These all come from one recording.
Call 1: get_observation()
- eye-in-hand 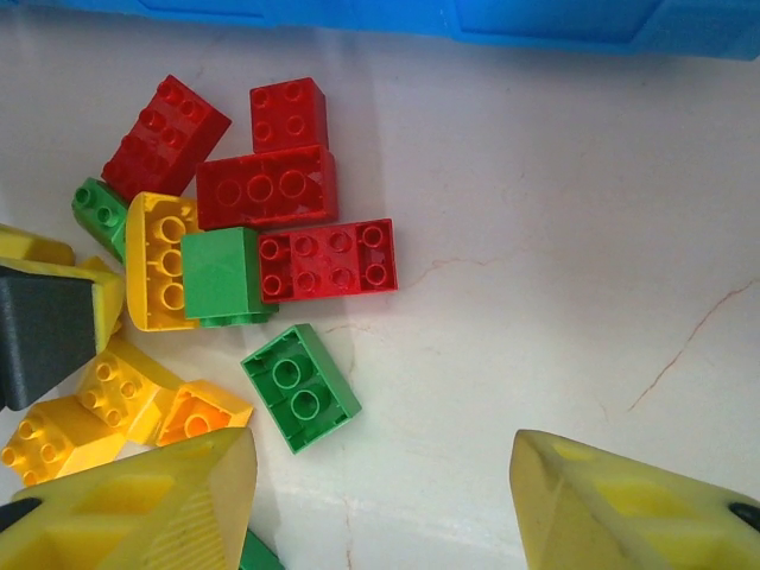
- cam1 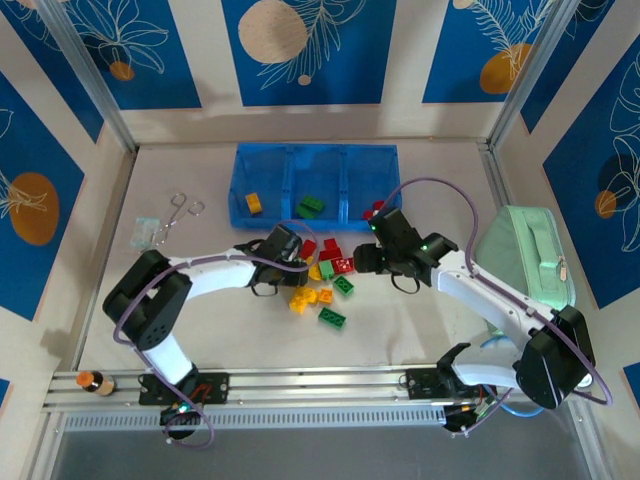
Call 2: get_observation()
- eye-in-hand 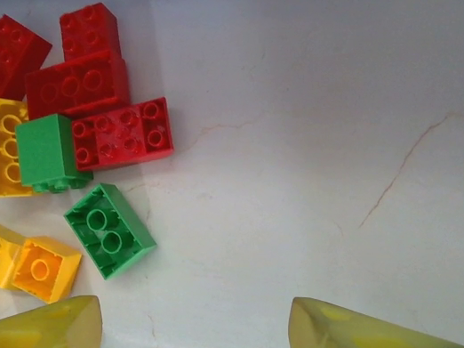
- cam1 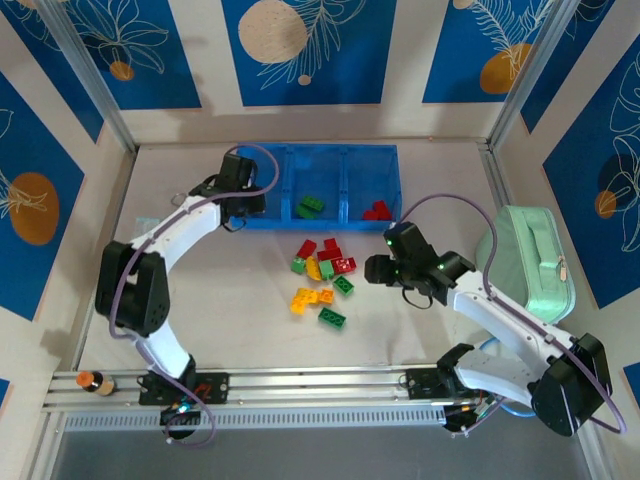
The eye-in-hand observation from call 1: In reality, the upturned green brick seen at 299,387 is 4 centimetres wide.
